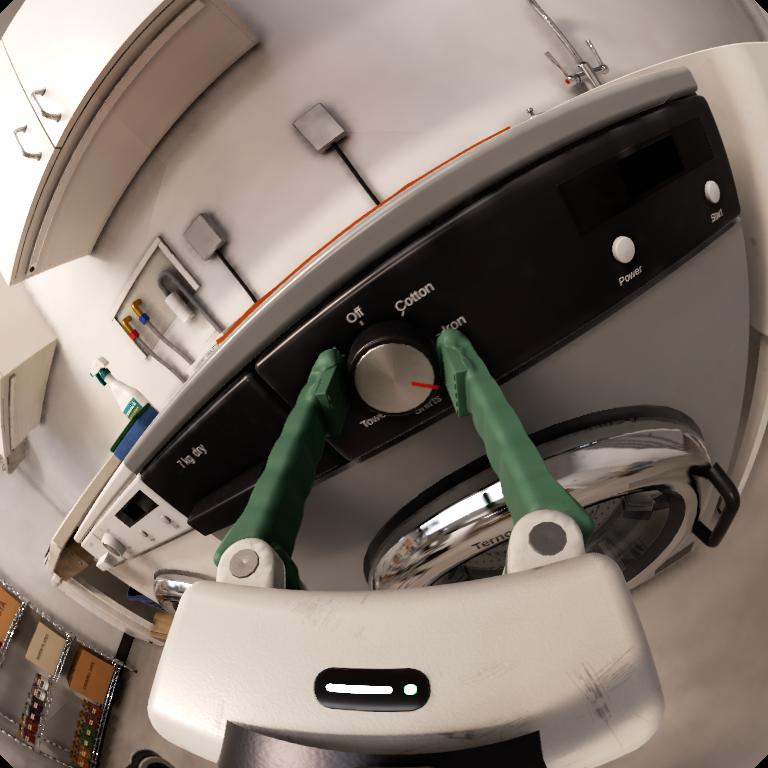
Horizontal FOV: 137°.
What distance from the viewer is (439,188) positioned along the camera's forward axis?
13.6 centimetres

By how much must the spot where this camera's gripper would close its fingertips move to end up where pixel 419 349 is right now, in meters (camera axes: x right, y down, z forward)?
(0.012, -0.008, -0.019)

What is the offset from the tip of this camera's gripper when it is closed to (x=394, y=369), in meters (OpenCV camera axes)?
(0.000, 0.002, -0.014)

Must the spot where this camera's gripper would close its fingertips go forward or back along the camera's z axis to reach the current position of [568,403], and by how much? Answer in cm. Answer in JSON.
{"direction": "forward", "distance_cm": 2.5}

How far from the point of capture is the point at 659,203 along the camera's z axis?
0.122 metres

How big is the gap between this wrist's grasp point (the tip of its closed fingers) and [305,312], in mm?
58

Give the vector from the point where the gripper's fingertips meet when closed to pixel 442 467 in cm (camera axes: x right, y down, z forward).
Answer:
(3.8, 7.2, 5.6)

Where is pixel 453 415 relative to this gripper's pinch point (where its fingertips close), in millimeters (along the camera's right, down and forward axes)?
(40, 30, 31)

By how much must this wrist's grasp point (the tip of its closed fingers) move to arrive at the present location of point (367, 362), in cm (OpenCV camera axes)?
(-1.4, -0.1, -1.6)

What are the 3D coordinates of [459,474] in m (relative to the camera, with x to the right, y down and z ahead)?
(0.061, 0.073, 0.248)

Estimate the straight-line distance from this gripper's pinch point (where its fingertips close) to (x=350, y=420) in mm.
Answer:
52

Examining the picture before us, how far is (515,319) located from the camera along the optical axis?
168mm

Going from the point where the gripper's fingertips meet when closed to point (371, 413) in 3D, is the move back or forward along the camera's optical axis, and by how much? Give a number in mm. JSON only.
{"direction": "forward", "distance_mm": 26}

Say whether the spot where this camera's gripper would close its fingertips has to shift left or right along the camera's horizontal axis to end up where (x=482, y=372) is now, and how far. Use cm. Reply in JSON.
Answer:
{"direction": "right", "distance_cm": 3.7}

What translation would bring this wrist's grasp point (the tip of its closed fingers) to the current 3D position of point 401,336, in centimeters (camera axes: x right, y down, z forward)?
(0.3, -1.4, -2.1)

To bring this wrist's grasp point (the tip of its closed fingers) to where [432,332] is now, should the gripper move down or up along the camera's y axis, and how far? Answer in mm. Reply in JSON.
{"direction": "up", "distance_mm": 19}

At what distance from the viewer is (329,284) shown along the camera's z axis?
16.3cm

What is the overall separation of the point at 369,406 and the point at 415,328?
4.9 centimetres

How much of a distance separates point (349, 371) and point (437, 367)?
1.78 inches

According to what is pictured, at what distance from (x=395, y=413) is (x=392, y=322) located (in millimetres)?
50
